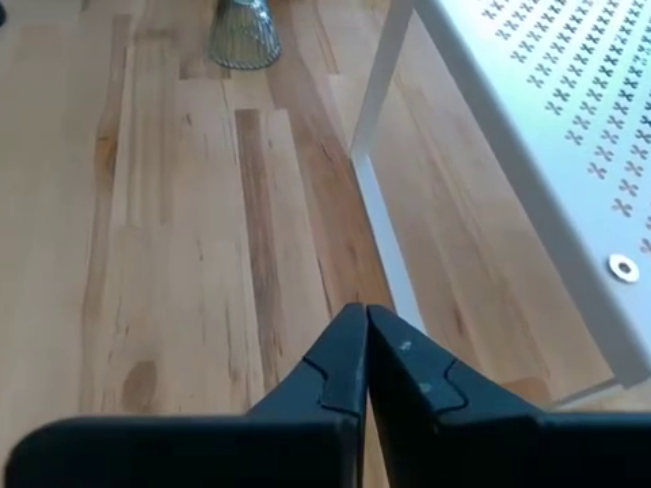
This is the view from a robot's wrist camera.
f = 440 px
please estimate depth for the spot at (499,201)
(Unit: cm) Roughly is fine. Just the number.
35
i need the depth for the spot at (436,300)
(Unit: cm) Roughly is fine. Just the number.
29
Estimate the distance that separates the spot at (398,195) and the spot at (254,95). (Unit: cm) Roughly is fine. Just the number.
15
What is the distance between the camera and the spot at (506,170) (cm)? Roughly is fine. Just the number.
16
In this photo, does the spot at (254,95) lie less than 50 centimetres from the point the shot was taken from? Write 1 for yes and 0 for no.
1
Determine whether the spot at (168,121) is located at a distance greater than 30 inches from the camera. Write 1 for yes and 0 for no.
0
